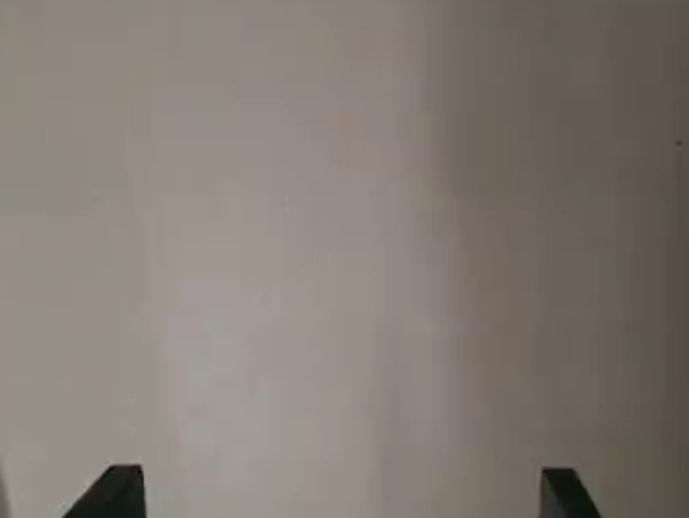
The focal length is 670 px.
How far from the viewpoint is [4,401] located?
56.5cm

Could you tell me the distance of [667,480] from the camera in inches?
21.16

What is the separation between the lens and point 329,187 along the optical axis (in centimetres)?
52.5

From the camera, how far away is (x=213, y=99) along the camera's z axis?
0.522 meters

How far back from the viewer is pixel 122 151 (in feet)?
1.745

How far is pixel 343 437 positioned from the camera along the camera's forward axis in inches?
21.68

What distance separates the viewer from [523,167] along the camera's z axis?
51.3cm

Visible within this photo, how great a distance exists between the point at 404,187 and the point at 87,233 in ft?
0.829

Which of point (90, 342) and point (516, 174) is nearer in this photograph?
point (516, 174)

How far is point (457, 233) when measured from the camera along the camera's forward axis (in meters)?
0.523

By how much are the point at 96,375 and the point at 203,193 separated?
174mm

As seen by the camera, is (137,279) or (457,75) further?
(137,279)

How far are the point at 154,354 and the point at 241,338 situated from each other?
0.236 ft

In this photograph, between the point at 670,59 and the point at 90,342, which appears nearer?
the point at 670,59

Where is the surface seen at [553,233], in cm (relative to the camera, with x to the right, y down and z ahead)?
(16.4, -2.0, 51.8)

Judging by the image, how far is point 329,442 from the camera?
552 millimetres

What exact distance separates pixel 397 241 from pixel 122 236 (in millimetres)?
217

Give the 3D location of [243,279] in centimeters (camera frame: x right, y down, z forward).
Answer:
(-8.0, 1.6, 53.9)

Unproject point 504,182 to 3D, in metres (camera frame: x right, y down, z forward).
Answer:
(0.125, -0.059, 0.516)

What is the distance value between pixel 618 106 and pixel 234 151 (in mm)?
298

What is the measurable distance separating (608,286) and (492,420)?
142 mm
